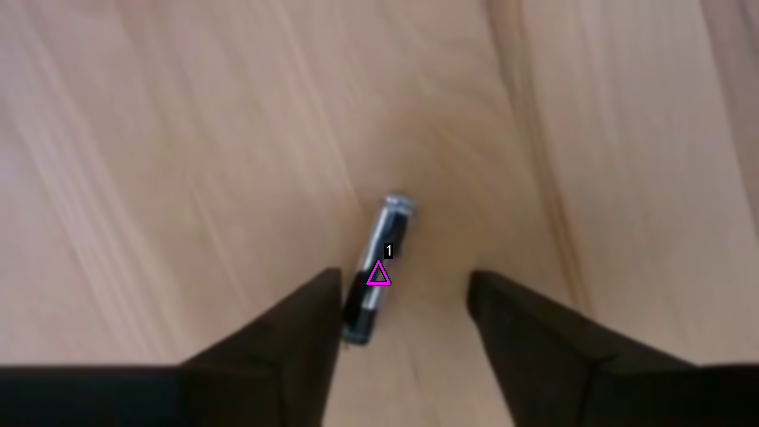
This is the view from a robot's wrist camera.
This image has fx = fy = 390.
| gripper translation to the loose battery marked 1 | 11 mm left, 7 mm up, 7 mm back. |
